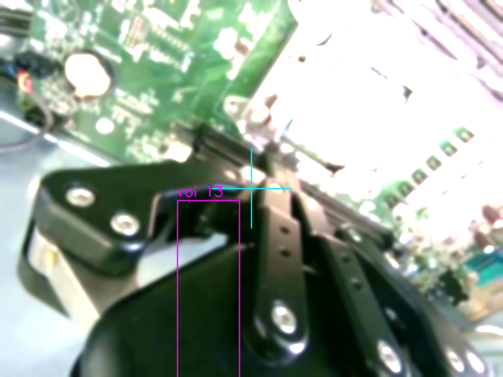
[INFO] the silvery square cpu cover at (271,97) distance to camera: 0.149 m
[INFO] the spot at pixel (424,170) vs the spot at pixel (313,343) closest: The spot at pixel (313,343)
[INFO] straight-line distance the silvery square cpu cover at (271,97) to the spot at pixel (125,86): 0.073 m
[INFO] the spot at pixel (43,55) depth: 0.146 m
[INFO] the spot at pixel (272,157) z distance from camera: 0.147 m
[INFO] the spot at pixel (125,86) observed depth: 0.154 m
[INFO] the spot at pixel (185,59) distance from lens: 0.145 m
